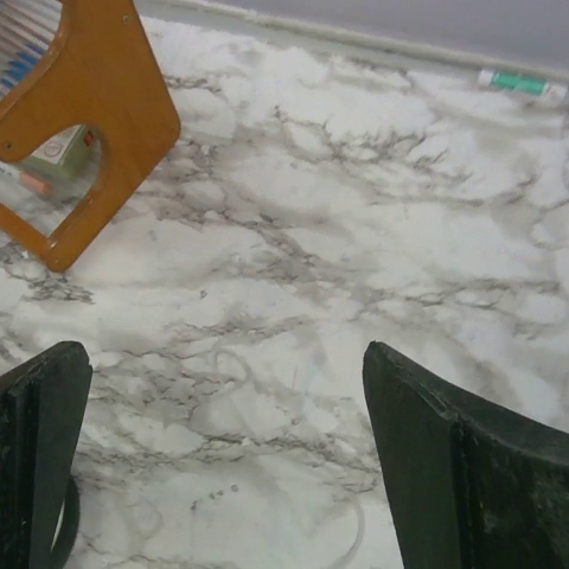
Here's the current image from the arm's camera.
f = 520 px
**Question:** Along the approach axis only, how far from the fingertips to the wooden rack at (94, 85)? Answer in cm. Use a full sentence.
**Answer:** The gripper's remaining advance to be level with the wooden rack at (94, 85) is 28.4 centimeters.

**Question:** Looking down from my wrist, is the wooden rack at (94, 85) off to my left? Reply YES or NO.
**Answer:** YES

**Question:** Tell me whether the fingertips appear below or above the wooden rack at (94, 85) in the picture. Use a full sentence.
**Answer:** In the picture, the fingertips are below the wooden rack at (94, 85).

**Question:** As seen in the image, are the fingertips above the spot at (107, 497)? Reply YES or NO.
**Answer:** YES.

